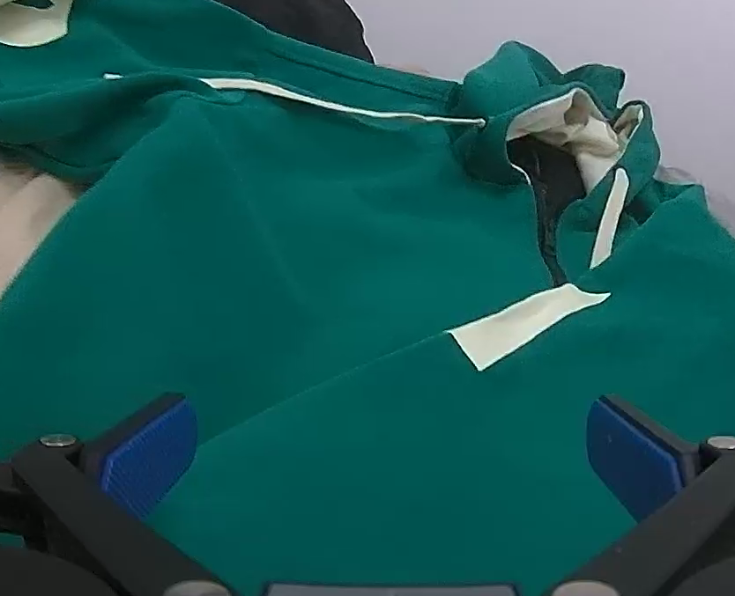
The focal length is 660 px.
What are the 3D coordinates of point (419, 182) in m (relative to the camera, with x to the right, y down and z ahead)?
(0.036, -0.081, 0.460)

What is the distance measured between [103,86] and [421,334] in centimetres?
21.0

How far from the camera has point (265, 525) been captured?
20.3cm

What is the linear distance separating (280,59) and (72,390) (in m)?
0.361

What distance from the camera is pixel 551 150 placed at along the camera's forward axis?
0.580 meters

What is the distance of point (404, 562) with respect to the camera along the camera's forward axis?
211 millimetres

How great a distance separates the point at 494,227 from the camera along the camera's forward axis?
18.41 inches

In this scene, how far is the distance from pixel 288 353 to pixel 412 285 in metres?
0.105

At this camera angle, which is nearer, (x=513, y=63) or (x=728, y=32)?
(x=513, y=63)

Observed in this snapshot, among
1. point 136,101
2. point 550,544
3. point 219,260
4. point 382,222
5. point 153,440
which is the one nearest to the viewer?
point 153,440

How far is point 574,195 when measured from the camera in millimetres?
550

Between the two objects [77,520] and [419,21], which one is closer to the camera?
[77,520]

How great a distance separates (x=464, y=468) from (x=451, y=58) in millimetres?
1501

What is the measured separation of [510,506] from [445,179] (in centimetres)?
29.1

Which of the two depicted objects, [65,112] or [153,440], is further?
[65,112]

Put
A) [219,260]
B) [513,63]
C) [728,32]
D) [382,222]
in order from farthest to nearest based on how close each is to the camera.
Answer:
[728,32] → [513,63] → [382,222] → [219,260]

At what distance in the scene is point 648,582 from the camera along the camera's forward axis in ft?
0.209

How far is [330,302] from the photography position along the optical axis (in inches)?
12.59

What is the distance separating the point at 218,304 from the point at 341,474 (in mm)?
87

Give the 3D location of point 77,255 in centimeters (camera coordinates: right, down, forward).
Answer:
(-10.5, -1.4, 22.4)

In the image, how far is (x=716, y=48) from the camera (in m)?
1.424

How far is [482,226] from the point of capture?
1.502ft

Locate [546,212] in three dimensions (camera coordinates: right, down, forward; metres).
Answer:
(0.144, -0.068, 0.516)
